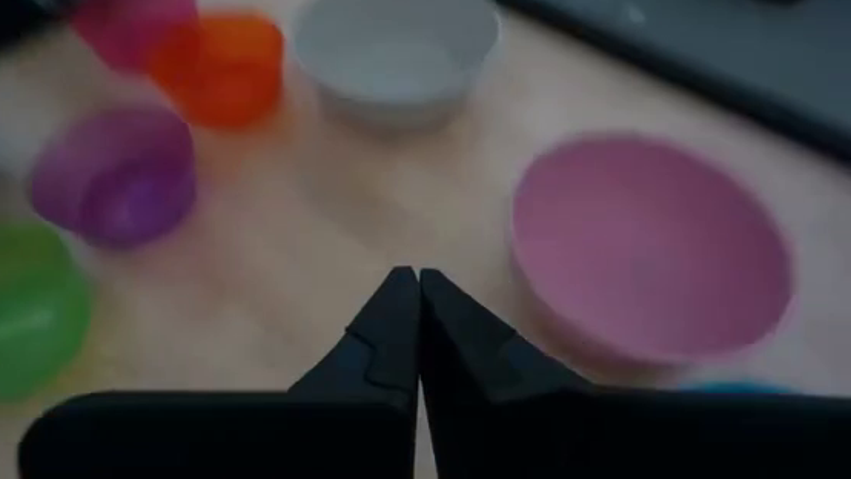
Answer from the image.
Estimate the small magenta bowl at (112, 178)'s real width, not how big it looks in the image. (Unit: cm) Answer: ~12.4 centimetres
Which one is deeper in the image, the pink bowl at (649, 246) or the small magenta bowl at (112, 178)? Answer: the small magenta bowl
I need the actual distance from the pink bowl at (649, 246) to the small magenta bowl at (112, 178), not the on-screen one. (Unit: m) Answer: ~0.405 metres
